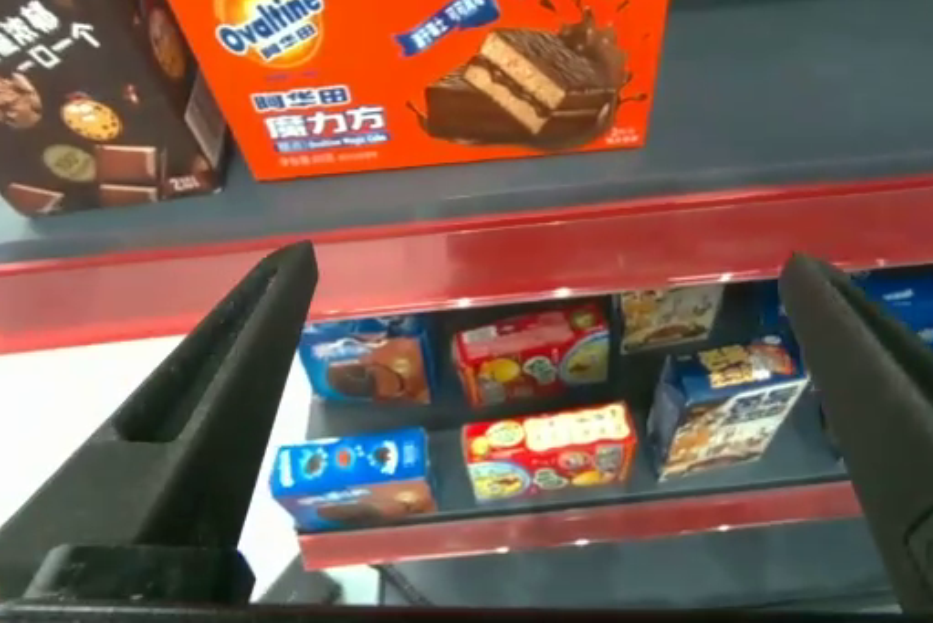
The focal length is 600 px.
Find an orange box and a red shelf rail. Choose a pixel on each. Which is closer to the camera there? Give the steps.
Orange box: pixel (380, 66), depth ~ 22.7 cm
Red shelf rail: pixel (596, 249), depth ~ 25.7 cm
Depths: 22.7 < 25.7
Closer: orange box
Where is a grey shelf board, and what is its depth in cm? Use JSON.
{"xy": [888, 77], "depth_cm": 28.5}
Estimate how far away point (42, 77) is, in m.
0.211
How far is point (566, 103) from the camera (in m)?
0.245
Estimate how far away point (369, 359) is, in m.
0.617
